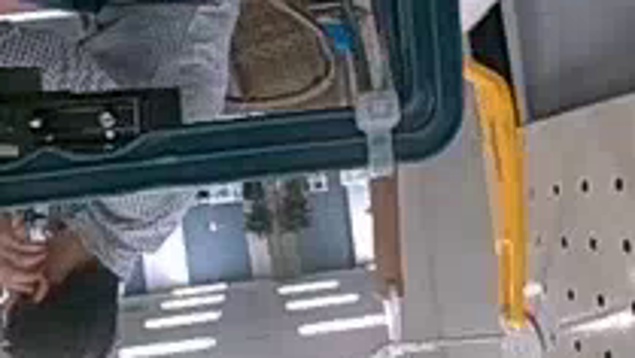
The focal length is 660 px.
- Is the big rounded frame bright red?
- No, it's dark teal
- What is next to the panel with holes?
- A yellow bar
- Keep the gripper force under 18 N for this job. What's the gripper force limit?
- 18 N
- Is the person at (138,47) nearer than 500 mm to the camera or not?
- No.
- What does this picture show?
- A blurry, upside-down indoor view with a person in a checked shirt behind a dark teal frame, a yellow bar and a pale panel with holes.
